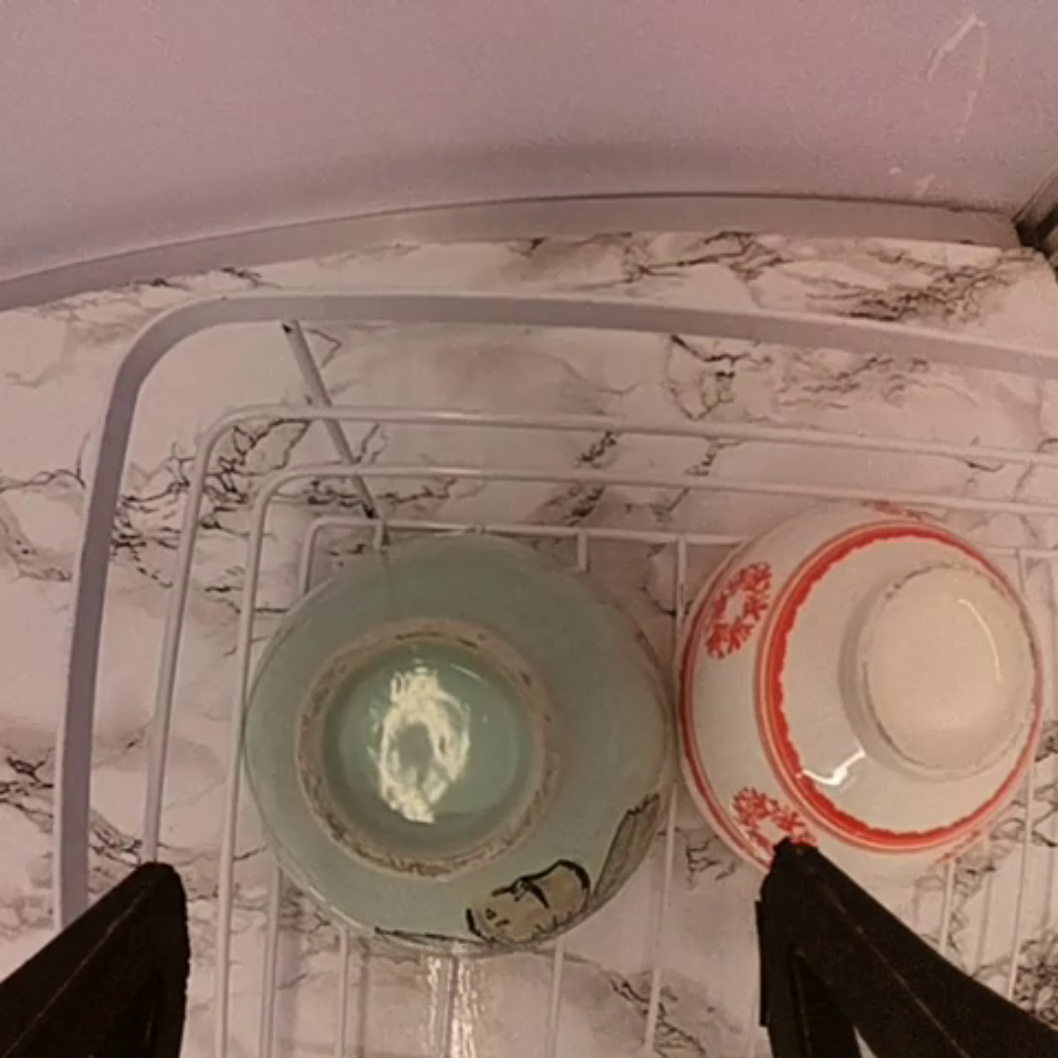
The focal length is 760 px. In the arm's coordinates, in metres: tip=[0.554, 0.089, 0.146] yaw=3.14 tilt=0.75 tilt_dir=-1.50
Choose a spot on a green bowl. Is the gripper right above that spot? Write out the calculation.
Green bowl: at (461, 728)
Where the gripper would land: (483, 857)
Offset right in the image ~ -0.004 m
Offset up in the image ~ 0.026 m
Image right, in the arm's axes = (cos(yaw), sin(yaw)) = (cos(3.14), sin(3.14)) = (-1.000, 0.002)
Image up, in the arm's axes = (-sin(yaw), cos(yaw)) = (-0.002, -1.000)
Move = offset right * image right + offset up * image up = -0.004 * (-1.000, 0.002) + 0.026 * (-0.002, -1.000) = (0.004, -0.026) m
Target = tip + move = (0.554, 0.089) + (0.004, -0.026) = (0.558, 0.063) m
Length of the move = sqrt(0.004**2 + (-0.026)**2) = 0.026 m
Lined up (within 0.02 m)? 0.026 >= 0.02, so no
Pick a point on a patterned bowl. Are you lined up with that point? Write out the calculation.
Patterned bowl: at (862, 688)
Where the gripper would land: (483, 857)
Offset right in the image ~ 0.083 m
Offset up in the image ~ 0.029 m
Image right, in the arm's axes = (cos(yaw), sin(yaw)) = (cos(3.14), sin(3.14)) = (-1.000, 0.002)
Image up, in the arm's axes = (-sin(yaw), cos(yaw)) = (-0.002, -1.000)
Move = offset right * image right + offset up * image up = 0.083 * (-1.000, 0.002) + 0.029 * (-0.002, -1.000) = (-0.083, -0.029) m
Target = tip + move = (0.554, 0.089) + (-0.083, -0.029) = (0.471, 0.060) m
Length of the move = sqrt((-0.083)**2 + (-0.029)**2) = 0.088 m
Lined up (within 0.02 m)? 0.088 >= 0.02, so no
